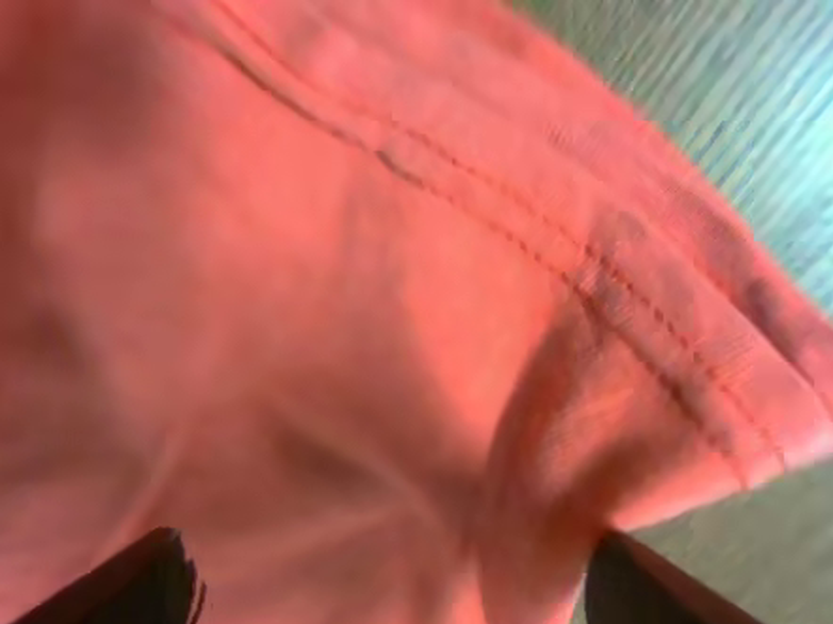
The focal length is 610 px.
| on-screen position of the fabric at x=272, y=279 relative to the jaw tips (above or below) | above |
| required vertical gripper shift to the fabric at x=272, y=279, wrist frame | 34 millimeters up |
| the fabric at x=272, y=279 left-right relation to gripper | left |
